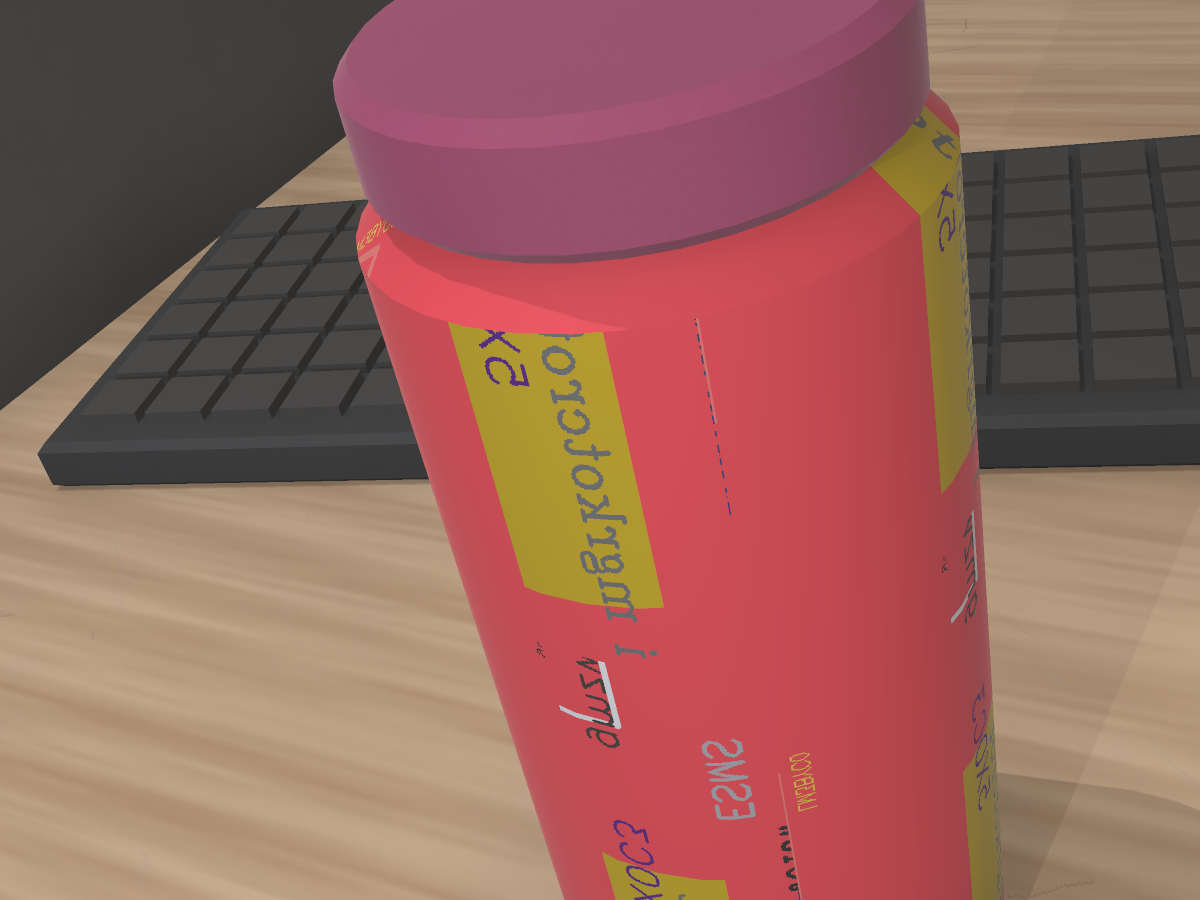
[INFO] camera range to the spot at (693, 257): 14.1 cm
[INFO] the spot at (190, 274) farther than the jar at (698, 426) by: 30.0 cm
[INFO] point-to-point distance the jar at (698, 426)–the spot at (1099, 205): 25.8 cm
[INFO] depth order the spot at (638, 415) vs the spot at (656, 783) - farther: the spot at (656, 783)
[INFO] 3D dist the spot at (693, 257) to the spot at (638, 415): 1.6 cm
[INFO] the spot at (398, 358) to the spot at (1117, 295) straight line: 22.3 cm
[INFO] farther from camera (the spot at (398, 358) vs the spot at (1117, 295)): the spot at (1117, 295)
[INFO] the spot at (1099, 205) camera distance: 37.1 cm
